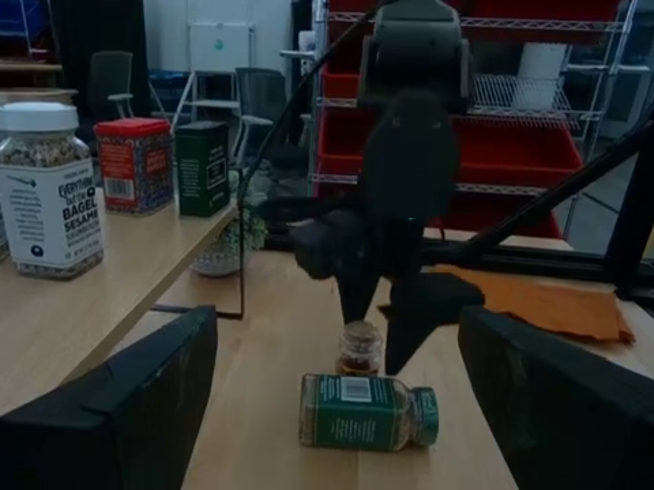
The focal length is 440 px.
> I'd like the real length of the spice jar at pixel (44,172), please. Tell me briefly.
Roughly 10.8cm at its longest.
